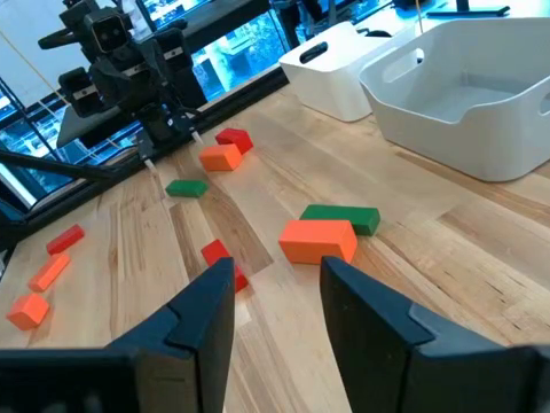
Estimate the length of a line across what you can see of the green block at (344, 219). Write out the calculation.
True span ≈ 7.7 cm
Edges: (300, 217), (378, 222)
Span in pixels = √((378 − 300)² + (222 − 217)²) = 78 px
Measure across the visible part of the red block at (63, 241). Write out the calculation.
True span ≈ 6.4 cm
Edges: (48, 252), (81, 228)
Span in pixels = √((81 − 48)² + (252 − 228)²) = 41 px
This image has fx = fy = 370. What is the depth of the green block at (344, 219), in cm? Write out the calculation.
Distance from the camera = focal length × true span ÷ span in pixels = 370 × 7.7 ÷ 78 = 36.5 cm
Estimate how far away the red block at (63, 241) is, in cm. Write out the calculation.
Distance from the camera = focal length × true span ÷ span in pixels = 370 × 6.4 ÷ 41 = 57.8 cm
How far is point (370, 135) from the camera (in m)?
0.472
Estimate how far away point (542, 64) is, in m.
0.356
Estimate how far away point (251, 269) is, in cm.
37.5
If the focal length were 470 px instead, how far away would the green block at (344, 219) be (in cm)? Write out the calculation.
Distance from the camera = focal length × true span ÷ span in pixels = 470 × 7.7 ÷ 78 = 46.4 cm
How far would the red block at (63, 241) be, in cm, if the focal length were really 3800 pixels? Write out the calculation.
Distance from the camera = focal length × true span ÷ span in pixels = 3800 × 6.4 ÷ 41 = 593.2 cm
